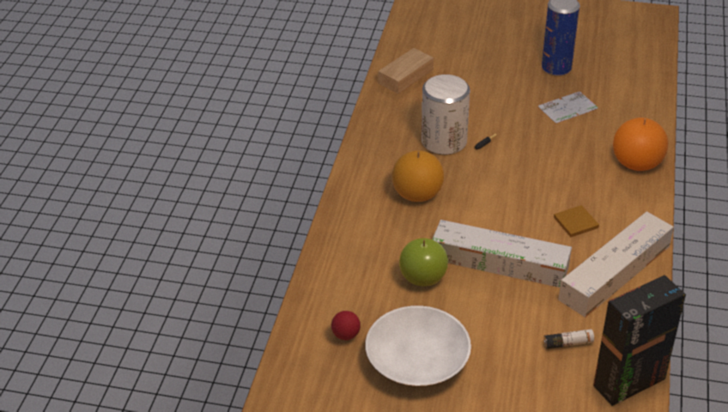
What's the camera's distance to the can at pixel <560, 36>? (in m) Close to 1.94 m.
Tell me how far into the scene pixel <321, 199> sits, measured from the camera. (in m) Maybe 1.76 m.
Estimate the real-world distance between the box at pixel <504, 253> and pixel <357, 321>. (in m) roughly 0.24 m
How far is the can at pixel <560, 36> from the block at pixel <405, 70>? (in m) roughly 0.27 m
